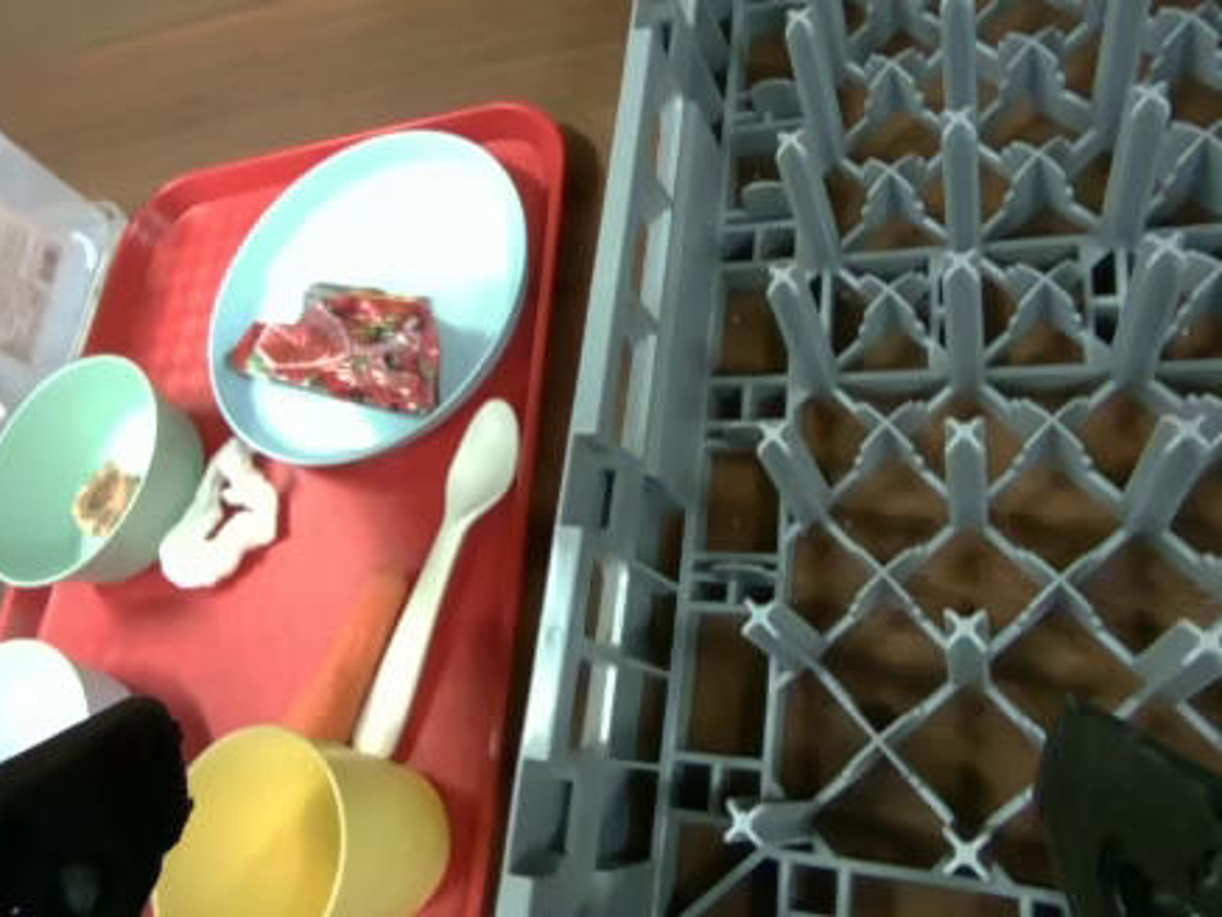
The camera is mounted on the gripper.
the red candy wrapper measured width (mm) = 52
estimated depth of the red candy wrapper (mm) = 427
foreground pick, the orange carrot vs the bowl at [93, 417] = orange carrot
